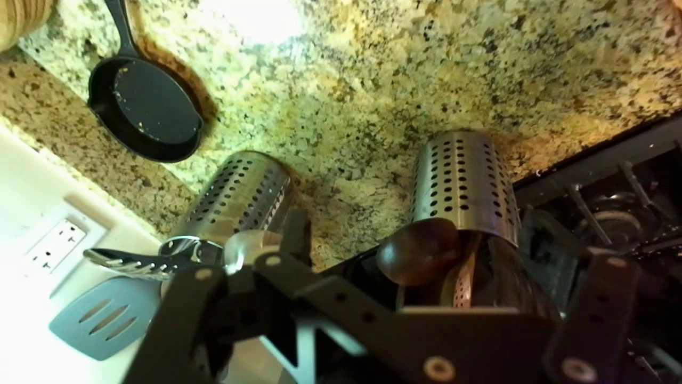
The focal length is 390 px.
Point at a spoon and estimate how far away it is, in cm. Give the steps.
Pixel: (417, 252)
Opposite edges: (381, 271), (458, 233)
Span in pixels = sqrt((458 - 381)**2 + (271 - 233)**2) = 86 px
Actual span ~ 7.6 cm
Depth = focal length * actual span / span in pixels = 390 * 7.6 / 86 = 34.5 cm
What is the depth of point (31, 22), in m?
0.459
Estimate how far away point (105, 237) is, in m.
0.538
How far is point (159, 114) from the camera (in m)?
0.560
